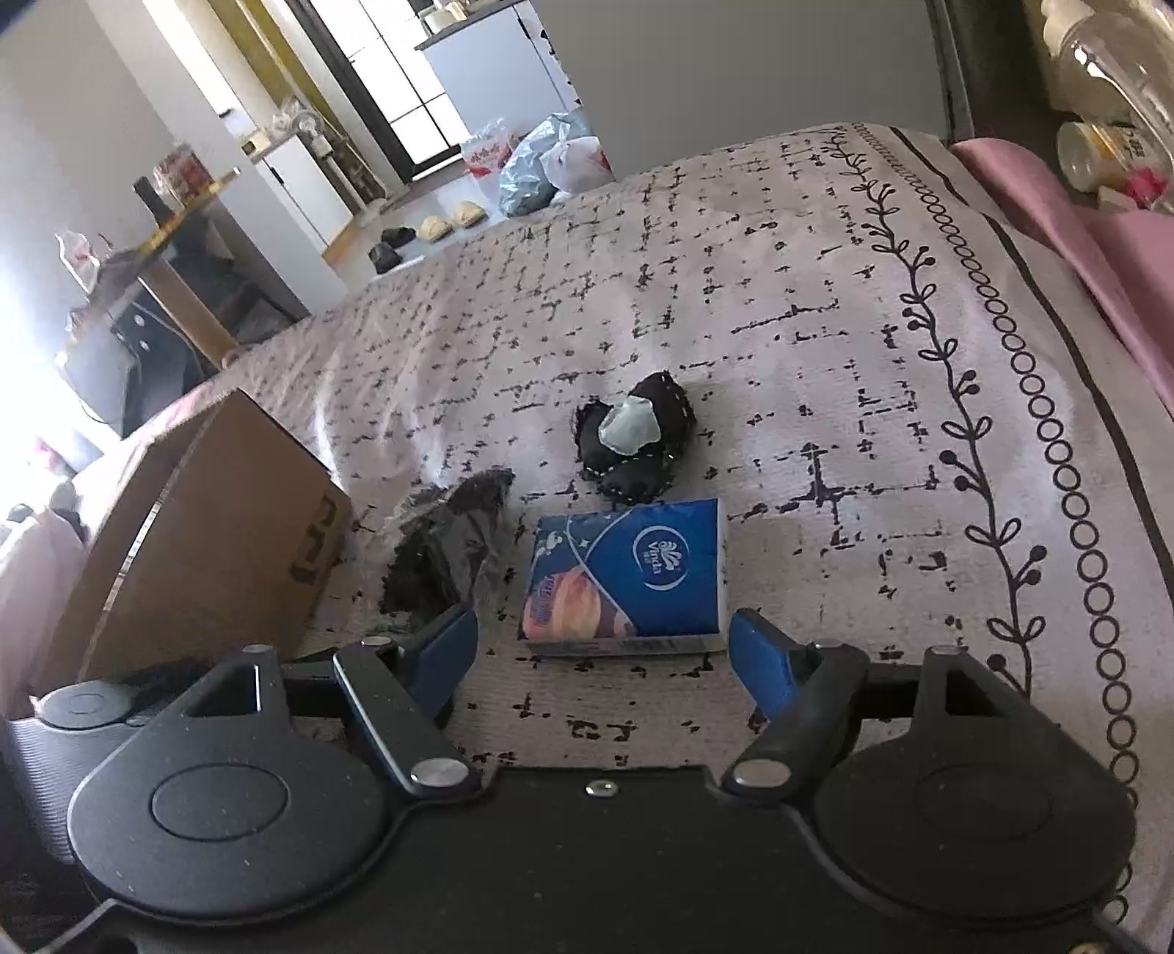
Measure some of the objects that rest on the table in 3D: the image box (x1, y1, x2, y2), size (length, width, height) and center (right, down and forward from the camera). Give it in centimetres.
- blue tissue pack: [519, 499, 727, 655]; [6.8, 5.1, 1.9]; [1.4, 3.7, 18.5] cm

